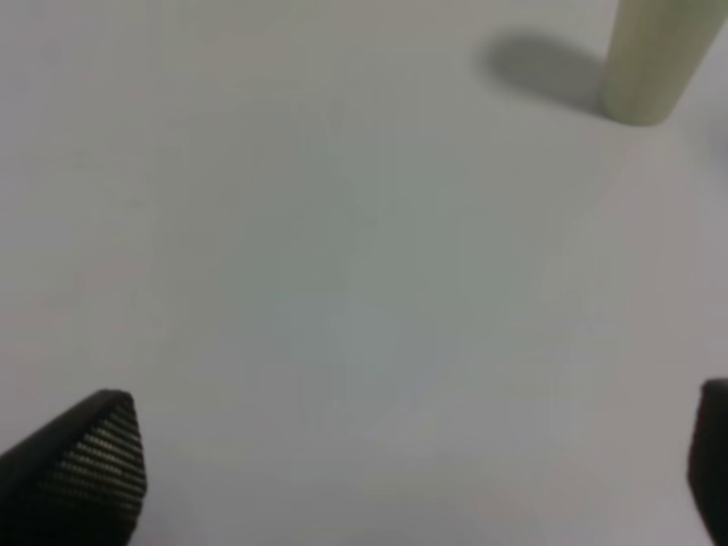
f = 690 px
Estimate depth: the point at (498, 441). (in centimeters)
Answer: 28.9
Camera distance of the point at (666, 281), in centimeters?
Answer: 34.8
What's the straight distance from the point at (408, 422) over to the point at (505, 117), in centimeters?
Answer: 21.8
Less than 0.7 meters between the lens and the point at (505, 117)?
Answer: yes
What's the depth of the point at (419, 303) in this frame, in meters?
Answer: 0.334
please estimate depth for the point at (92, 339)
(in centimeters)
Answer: 31.6
